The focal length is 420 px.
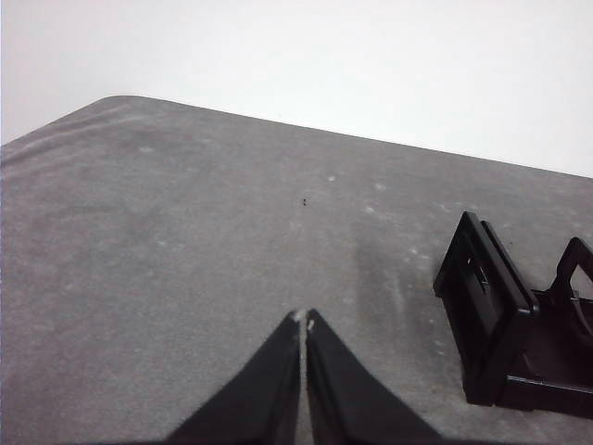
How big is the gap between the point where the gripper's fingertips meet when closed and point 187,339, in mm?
180

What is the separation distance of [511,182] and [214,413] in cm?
66.1

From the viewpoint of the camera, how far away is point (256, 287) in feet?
1.098

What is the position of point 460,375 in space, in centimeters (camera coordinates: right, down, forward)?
(10.8, 10.4, 29.0)

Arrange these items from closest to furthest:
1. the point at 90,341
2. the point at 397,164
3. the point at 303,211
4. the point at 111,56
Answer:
the point at 90,341, the point at 303,211, the point at 397,164, the point at 111,56

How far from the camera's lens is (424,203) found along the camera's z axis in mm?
526

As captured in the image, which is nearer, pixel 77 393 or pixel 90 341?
pixel 77 393

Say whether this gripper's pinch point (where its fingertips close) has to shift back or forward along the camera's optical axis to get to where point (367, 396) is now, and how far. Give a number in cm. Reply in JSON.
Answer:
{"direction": "back", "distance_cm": 4.6}

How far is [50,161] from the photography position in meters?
0.466

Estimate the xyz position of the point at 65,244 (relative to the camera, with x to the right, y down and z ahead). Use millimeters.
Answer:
(-195, 17, 346)

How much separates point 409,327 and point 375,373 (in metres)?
0.058

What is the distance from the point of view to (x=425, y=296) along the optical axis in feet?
1.184

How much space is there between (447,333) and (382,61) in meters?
0.460

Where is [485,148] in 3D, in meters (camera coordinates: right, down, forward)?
(0.298, -0.122, 0.694)

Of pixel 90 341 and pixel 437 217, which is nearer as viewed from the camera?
pixel 90 341

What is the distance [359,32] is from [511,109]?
26.5cm

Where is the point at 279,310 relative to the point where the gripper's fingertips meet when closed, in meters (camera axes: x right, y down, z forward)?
(-0.019, 0.036, 0.194)

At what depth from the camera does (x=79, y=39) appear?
67.1 cm

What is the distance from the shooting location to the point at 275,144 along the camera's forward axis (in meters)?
0.628

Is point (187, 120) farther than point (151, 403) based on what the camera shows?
Yes

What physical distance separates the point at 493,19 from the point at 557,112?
17.8cm

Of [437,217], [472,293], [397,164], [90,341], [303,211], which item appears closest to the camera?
[90,341]

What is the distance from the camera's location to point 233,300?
318 mm

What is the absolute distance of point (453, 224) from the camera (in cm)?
48.6

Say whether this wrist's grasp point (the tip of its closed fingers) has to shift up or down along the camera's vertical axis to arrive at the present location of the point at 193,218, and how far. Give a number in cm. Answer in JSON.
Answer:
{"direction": "up", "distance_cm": 3.4}

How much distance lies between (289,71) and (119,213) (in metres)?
0.384

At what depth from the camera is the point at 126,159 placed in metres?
0.500
